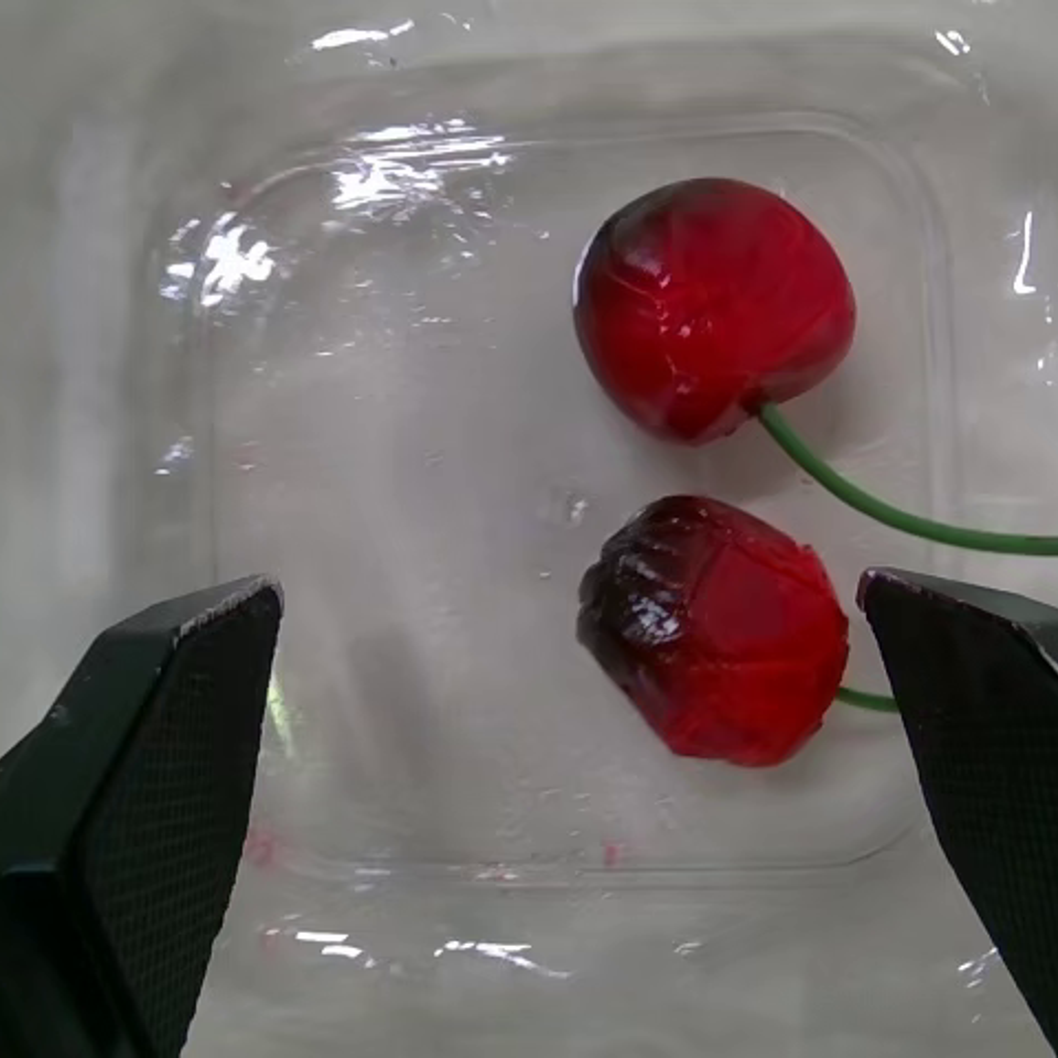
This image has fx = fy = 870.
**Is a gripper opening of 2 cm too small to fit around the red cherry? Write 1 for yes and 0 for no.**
1

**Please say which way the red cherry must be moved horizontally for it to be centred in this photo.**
left

